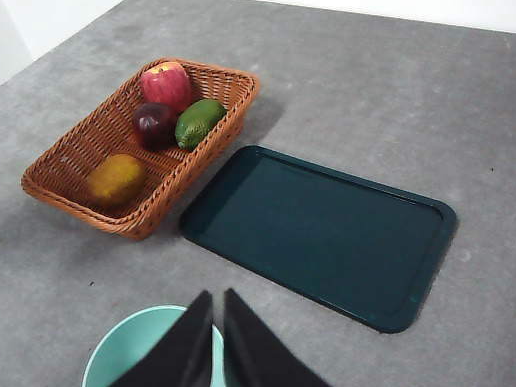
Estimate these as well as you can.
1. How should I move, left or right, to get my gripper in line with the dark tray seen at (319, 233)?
Right
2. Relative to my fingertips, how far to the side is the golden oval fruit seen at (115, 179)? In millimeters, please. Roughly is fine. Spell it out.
Left by one hundred eighteen millimetres
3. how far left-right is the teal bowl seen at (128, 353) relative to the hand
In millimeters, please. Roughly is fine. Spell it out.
Left by seventy-eight millimetres
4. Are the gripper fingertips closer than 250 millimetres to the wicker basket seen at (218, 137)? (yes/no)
No
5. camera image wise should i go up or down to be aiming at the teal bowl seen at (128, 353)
Down
